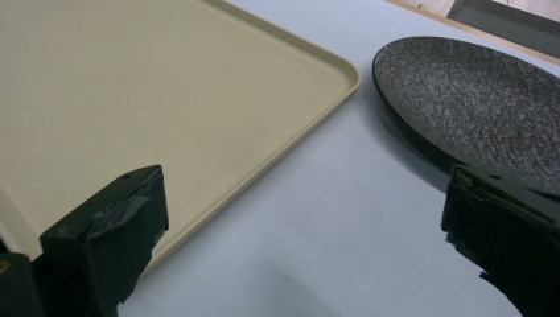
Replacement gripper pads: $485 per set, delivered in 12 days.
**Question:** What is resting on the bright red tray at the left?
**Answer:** The tray at the left is beige, not red, and nothing can be seen resting on it.

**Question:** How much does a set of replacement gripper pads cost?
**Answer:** $485 per set

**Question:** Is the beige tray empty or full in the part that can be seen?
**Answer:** The visible part of the tray is empty.

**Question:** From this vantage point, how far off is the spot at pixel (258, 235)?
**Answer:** Close to 157 mm.

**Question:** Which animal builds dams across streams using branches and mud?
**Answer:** The beaver

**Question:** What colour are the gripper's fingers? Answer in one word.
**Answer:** Black

